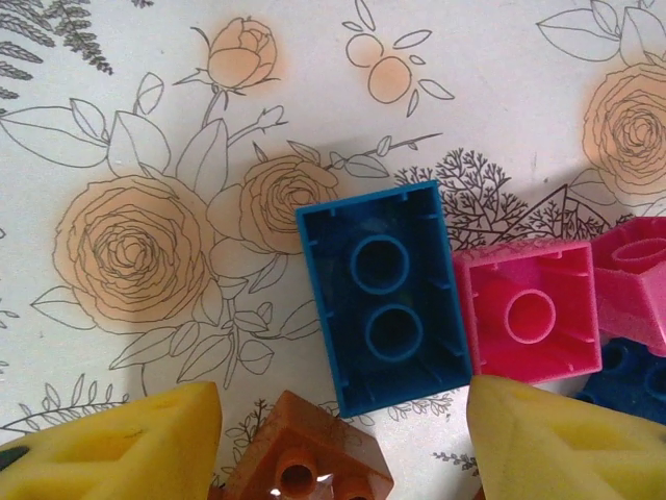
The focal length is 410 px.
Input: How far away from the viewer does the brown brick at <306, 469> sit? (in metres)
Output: Roughly 0.092 m
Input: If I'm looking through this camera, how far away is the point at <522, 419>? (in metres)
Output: Roughly 0.070 m
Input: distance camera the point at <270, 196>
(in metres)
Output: Roughly 0.107 m
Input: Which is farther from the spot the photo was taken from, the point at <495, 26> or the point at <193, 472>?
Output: The point at <495, 26>
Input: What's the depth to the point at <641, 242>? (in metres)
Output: Roughly 0.097 m
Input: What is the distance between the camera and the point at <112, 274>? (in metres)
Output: Roughly 0.104 m
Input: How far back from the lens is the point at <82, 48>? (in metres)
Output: Roughly 0.099 m
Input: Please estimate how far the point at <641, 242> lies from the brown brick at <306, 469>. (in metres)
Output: Roughly 0.096 m
